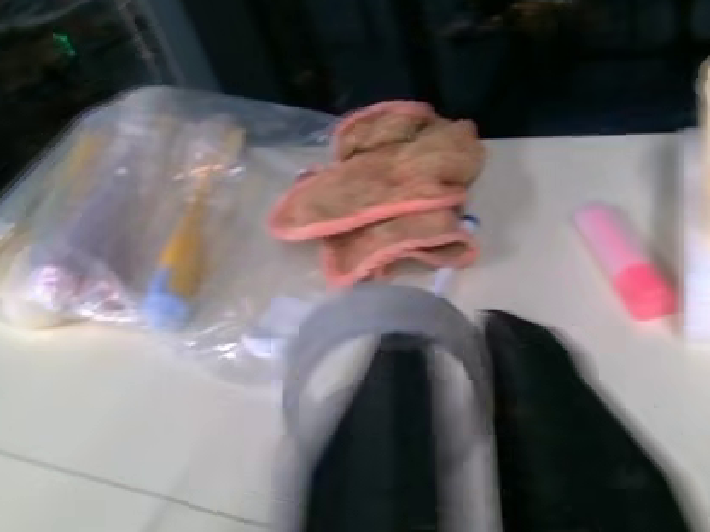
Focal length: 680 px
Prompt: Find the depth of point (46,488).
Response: Seen from the camera, point (46,488) lies at a depth of 0.44m.

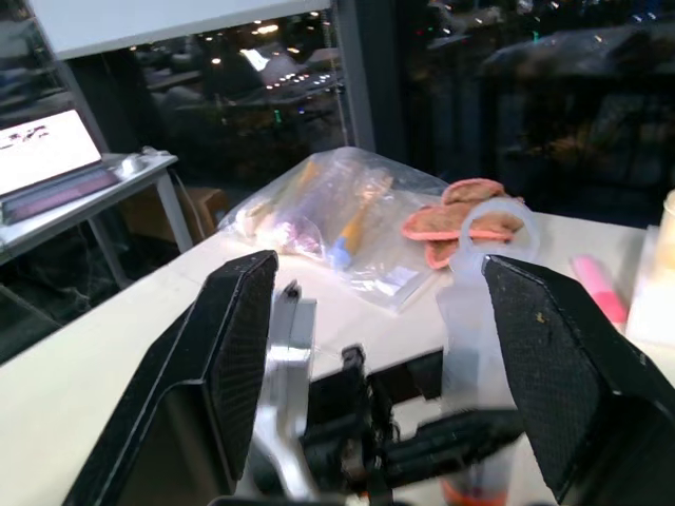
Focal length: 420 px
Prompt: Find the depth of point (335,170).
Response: Seen from the camera, point (335,170) lies at a depth of 0.75m.

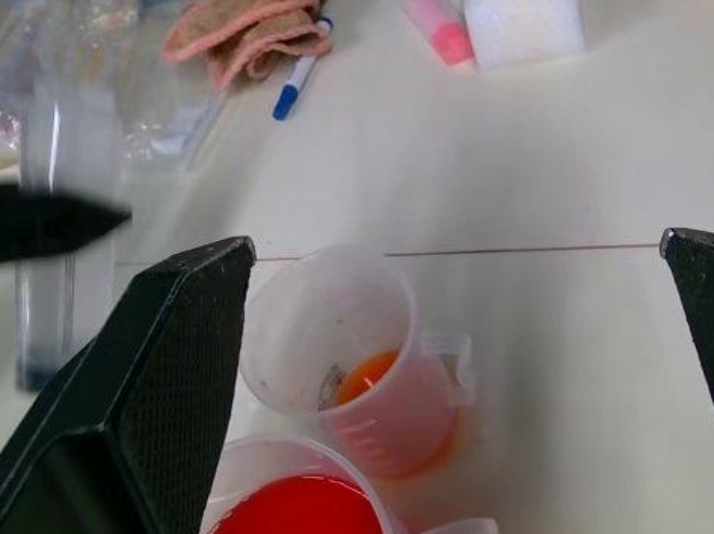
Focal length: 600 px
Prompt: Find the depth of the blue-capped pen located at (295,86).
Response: Seen from the camera, the blue-capped pen located at (295,86) lies at a depth of 0.48m.

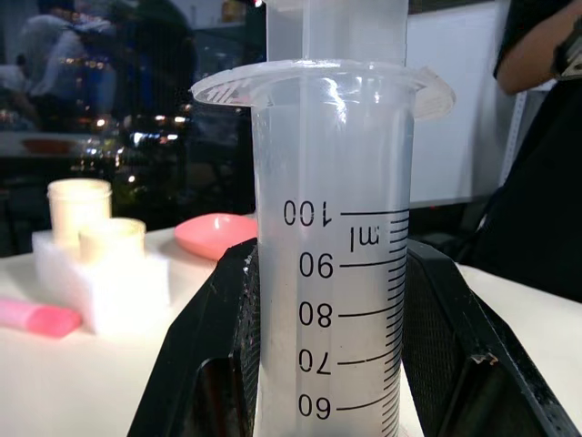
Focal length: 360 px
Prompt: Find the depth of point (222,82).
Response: Seen from the camera, point (222,82) lies at a depth of 0.07m.

